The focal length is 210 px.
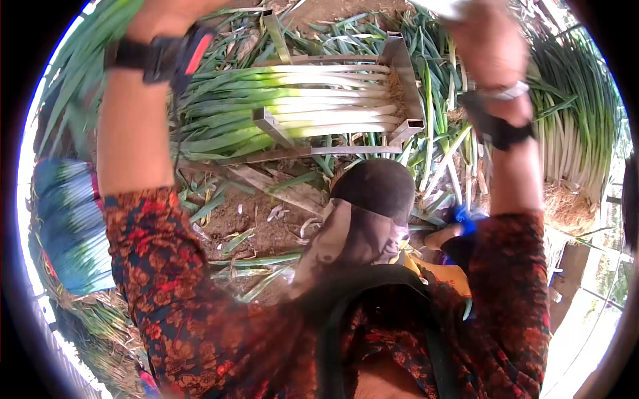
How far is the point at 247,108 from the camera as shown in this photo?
1.671 ft

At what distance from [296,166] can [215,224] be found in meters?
0.435

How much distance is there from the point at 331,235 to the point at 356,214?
60 mm

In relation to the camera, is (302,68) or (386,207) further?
(302,68)

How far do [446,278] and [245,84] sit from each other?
792 mm

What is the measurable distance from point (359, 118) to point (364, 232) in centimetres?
33.7

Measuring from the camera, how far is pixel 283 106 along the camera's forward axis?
52.0 centimetres

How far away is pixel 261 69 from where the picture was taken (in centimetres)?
49.6

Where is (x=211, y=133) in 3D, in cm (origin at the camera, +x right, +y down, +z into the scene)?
(-34.2, -21.0, 50.9)

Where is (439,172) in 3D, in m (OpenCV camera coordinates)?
(0.446, -0.130, 0.723)

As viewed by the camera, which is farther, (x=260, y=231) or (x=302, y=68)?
(x=260, y=231)

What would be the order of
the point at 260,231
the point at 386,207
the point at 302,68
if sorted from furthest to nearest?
1. the point at 260,231
2. the point at 302,68
3. the point at 386,207

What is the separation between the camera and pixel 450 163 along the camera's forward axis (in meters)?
0.703

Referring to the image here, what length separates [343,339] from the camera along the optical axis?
178 millimetres

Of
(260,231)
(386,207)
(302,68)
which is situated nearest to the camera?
(386,207)

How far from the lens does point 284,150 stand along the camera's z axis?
56.8 cm

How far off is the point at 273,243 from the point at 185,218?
628mm

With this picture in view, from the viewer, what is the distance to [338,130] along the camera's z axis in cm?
52.9

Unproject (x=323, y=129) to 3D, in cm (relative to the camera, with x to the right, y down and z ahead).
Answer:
(-1.1, -20.2, 52.5)

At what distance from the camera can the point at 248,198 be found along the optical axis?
0.773 m

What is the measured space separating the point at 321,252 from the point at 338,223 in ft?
0.195

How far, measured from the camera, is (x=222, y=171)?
76.1cm

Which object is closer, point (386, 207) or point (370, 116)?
point (386, 207)
